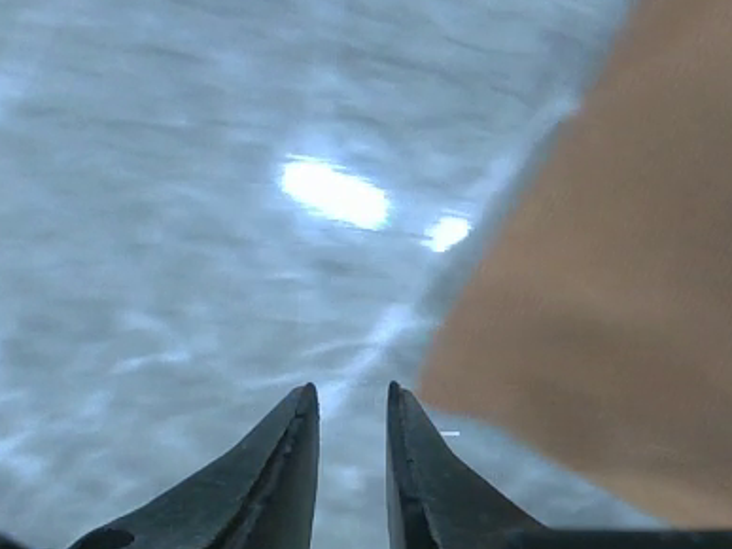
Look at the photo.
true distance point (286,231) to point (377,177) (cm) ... 3.0
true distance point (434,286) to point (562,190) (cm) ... 4.1
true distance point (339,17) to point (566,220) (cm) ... 7.3
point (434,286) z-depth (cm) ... 19.2
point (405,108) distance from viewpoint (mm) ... 183
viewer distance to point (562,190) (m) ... 0.175
